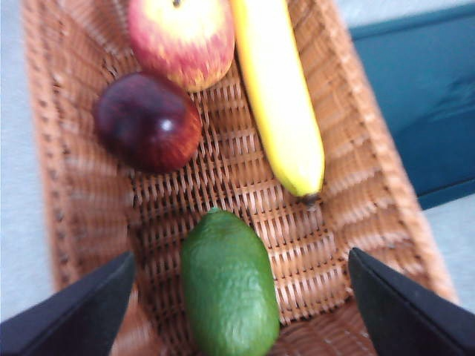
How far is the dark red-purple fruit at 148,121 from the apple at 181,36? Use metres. Roughly 0.056 metres.
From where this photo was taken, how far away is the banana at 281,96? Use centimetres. Roughly 22.1 centimetres.
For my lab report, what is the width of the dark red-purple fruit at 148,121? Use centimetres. Roughly 6.4 centimetres.
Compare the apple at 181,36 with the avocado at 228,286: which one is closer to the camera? The avocado.
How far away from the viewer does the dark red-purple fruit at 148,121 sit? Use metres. Roughly 0.190 metres.
